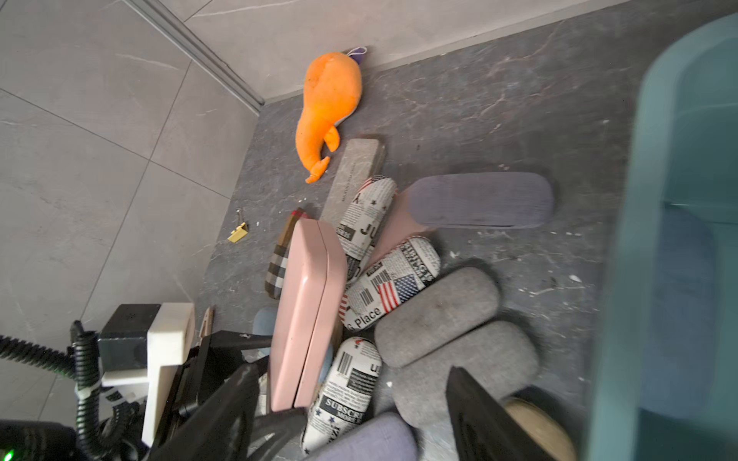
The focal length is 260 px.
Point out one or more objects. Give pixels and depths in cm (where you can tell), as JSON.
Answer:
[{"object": "orange plush toy", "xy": [327, 108], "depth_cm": 48.6}, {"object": "teal storage box", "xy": [678, 200]}, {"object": "pink glasses case", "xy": [308, 319]}]

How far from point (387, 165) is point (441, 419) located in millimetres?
343

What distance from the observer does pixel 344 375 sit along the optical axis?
0.324m

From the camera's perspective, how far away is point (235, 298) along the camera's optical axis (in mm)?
563

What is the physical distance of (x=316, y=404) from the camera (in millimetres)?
330

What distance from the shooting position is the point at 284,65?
632mm

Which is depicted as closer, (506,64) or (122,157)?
(506,64)

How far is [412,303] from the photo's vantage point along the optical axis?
0.322 m

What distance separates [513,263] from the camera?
0.306 m

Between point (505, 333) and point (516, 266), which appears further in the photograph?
point (516, 266)

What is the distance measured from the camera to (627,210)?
136 mm

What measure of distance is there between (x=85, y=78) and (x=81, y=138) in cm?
11.0

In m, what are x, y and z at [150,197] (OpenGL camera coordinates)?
(-0.480, 0.073, -0.607)

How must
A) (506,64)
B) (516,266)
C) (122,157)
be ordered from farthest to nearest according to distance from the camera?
(122,157) → (506,64) → (516,266)

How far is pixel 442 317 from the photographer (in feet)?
0.975

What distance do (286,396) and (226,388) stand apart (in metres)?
0.107

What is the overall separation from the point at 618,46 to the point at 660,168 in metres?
0.301

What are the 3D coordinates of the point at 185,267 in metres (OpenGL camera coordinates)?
(-0.445, -0.090, -0.681)
